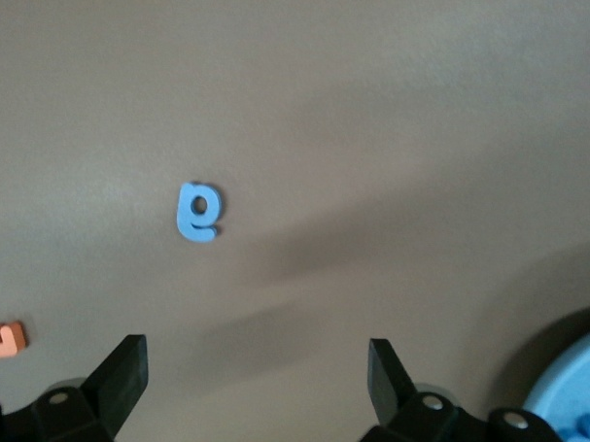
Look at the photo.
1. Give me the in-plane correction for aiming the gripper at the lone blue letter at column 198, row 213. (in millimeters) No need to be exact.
The lateral and vertical move bringing the gripper in line with the lone blue letter at column 198, row 213 is 39 mm left and 57 mm up.
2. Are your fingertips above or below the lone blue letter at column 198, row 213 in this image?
The fingertips appear below the lone blue letter at column 198, row 213 in the image.
